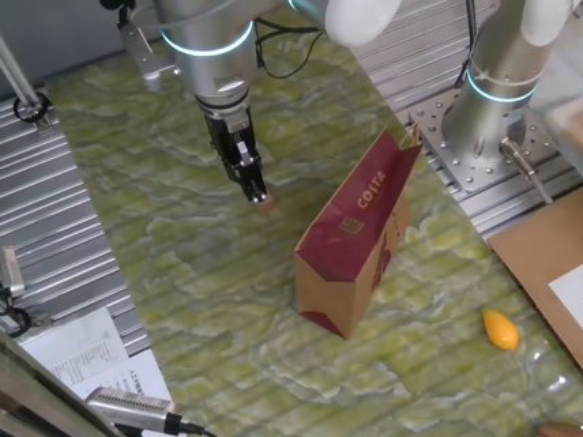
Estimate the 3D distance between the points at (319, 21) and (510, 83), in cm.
50.4
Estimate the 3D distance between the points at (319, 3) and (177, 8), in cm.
14.2
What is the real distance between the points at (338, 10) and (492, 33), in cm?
45.9
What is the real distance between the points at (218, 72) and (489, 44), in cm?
49.4
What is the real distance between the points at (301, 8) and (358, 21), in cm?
6.8
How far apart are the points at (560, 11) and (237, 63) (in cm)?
50.1
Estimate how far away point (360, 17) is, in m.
0.623
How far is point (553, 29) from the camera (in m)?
0.954
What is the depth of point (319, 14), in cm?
63.2
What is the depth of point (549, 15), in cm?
91.0
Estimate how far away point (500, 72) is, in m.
1.029
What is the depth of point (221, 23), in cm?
65.1
